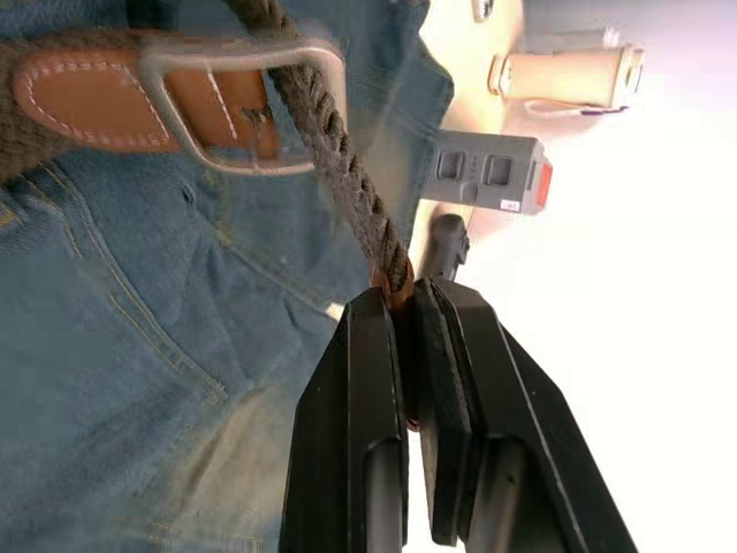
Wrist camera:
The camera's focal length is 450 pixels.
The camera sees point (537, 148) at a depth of 462 mm.
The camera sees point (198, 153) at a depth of 121 mm.
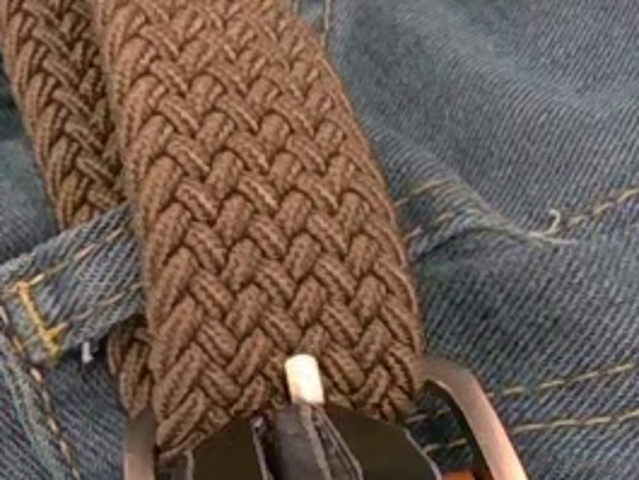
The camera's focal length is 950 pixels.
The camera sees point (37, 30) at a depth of 141 mm.
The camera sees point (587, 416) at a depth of 109 mm.
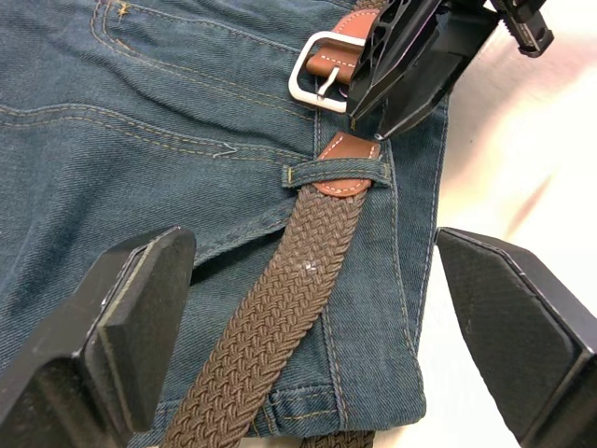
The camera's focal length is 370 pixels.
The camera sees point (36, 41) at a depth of 191 mm.
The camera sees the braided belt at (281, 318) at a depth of 134 mm.
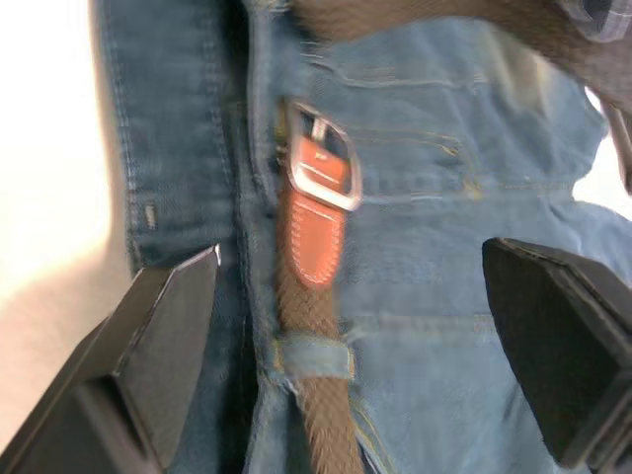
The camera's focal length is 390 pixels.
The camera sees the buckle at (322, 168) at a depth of 127 mm.
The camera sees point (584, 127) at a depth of 333 mm.
